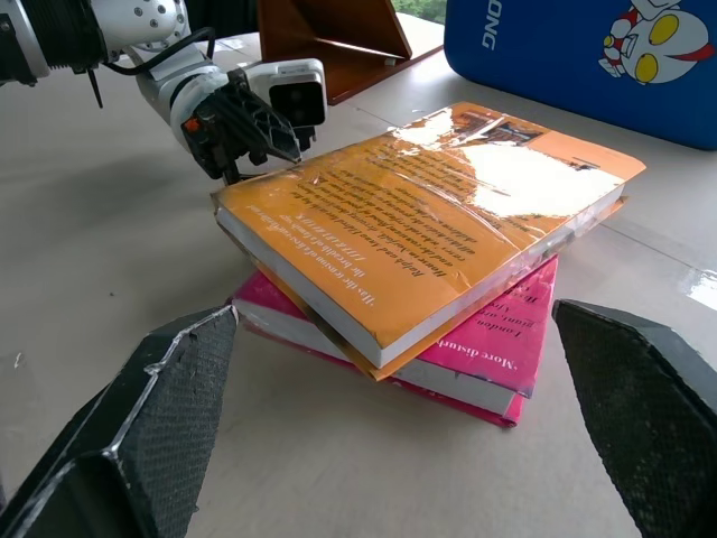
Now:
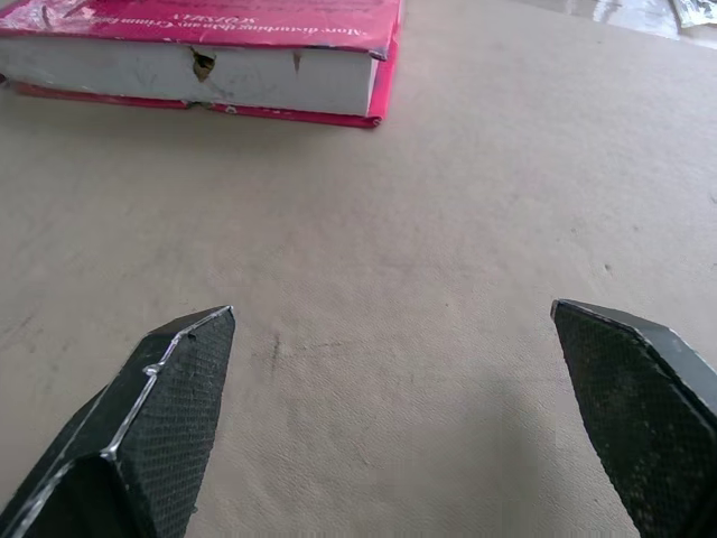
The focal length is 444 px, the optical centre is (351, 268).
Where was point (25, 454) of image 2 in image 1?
out of view
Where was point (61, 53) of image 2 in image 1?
[282, 318]
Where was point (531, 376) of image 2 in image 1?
out of view
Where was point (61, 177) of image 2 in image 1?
[269, 435]
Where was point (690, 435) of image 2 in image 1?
on the gripper
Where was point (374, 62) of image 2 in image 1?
[520, 389]
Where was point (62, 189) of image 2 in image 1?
[269, 450]
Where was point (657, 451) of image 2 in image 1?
on the gripper
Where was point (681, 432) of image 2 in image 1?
on the gripper
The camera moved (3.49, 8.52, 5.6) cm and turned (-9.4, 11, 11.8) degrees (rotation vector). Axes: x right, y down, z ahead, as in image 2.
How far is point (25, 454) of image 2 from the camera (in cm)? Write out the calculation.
In image 1: out of view, so can't triangulate
Estimated depth ≈ 9.0 cm
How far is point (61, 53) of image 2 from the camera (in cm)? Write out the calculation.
In image 1: (282, 318)
Lens distortion: small
Without the rotation = (282, 318) rotated by (9.4, -11, -11.8) degrees = (197, 268)
Shift in y = 268 - 53 = 215 px
Pixels from centre = 268 - 268 = 0 px
Depth = (focal length × move down - pixels from centre × move ahead) / shift = (444 × 8.52 - 0 × 5.6) / 215 = (3782.88 - 0) / 215 = 3782.88 / 215 = 17.6 cm
